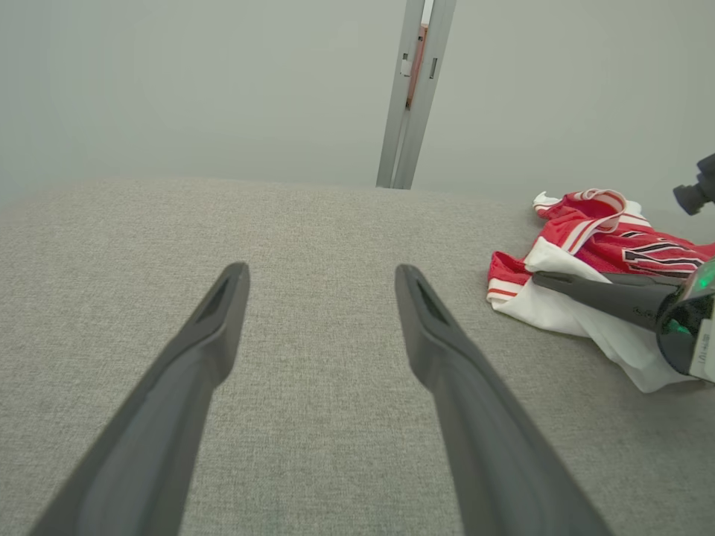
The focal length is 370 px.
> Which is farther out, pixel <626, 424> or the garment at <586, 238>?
The garment at <586, 238>
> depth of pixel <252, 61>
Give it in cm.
62.6 centimetres
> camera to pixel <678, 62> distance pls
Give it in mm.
718 millimetres
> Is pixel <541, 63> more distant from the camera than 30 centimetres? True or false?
True
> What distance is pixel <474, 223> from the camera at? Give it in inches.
16.1 inches
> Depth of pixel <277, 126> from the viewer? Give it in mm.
699 millimetres
